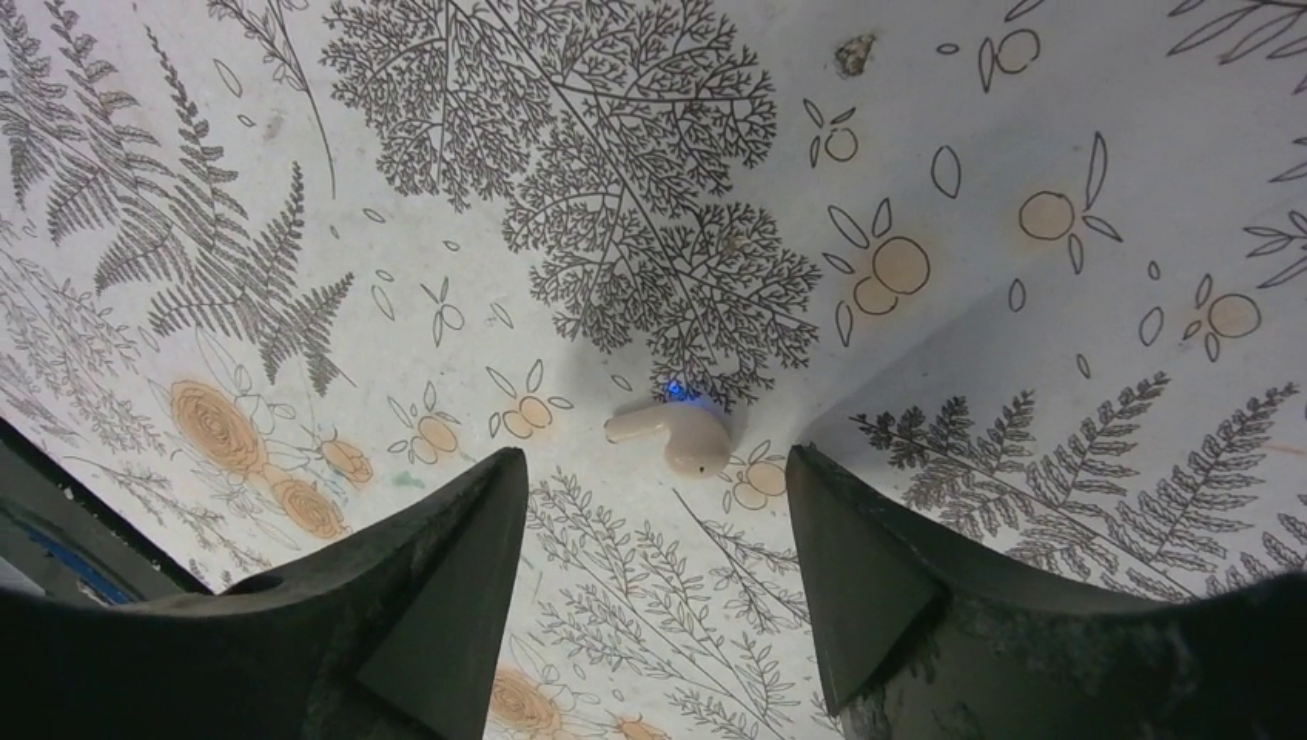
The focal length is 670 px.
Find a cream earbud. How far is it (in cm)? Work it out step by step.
Location: (695, 454)
Endpoints: (630, 411), (728, 459)
Size in the image = √((728 - 630)² + (459 - 411)²) = 109 px
Real size ≈ 2.5 cm
Depth = focal length × real size / size in the image = 670 × 2.5 / 109 = 15.4 cm
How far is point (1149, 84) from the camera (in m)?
0.10
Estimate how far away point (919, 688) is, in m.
0.07
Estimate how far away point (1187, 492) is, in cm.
12.5
